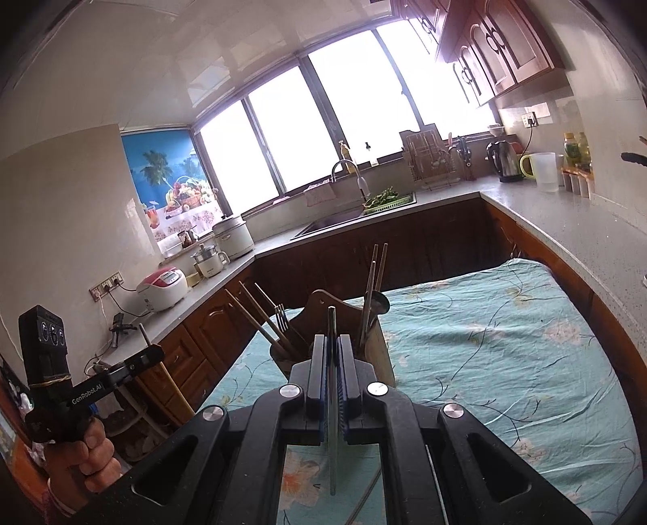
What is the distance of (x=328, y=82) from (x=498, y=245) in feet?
5.727

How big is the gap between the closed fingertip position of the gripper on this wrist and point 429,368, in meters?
0.278

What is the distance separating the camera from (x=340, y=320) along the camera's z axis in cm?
31.6

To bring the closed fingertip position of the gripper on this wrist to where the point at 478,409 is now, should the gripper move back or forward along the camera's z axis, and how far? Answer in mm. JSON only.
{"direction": "forward", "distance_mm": 108}

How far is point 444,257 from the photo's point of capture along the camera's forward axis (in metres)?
1.190

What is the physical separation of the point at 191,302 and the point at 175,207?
0.994 m

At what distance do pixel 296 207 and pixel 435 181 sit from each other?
3.698 ft

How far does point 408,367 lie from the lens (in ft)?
1.179

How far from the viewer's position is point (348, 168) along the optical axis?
177.9 cm

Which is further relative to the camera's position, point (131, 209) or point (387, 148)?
point (387, 148)

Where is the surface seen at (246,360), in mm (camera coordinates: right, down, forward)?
(-197, 201, 553)

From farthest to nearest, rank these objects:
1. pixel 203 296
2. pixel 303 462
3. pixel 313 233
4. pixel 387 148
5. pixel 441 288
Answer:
pixel 387 148, pixel 313 233, pixel 203 296, pixel 441 288, pixel 303 462

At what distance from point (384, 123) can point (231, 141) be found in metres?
1.339

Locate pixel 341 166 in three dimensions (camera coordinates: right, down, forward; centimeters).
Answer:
(10.2, -87.8, 184.2)

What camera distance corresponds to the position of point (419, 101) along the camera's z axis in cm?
148.8

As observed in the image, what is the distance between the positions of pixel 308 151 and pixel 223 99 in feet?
3.194

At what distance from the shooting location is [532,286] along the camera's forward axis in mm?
372

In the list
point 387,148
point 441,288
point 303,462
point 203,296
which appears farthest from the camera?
point 387,148

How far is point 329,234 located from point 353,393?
4.203ft

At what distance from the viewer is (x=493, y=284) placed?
1.450 ft

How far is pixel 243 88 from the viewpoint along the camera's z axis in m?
1.614

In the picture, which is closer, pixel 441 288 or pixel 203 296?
pixel 441 288

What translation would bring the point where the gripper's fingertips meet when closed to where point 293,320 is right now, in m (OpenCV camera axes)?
(-0.051, 0.028, 0.225)

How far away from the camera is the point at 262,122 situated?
179.1 cm

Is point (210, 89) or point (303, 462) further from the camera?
point (210, 89)

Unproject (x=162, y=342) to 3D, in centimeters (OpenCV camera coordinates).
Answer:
(-71.3, 28.5, 87.0)

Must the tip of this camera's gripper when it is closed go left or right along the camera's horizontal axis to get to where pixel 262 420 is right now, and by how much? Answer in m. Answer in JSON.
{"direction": "left", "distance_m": 0.021}
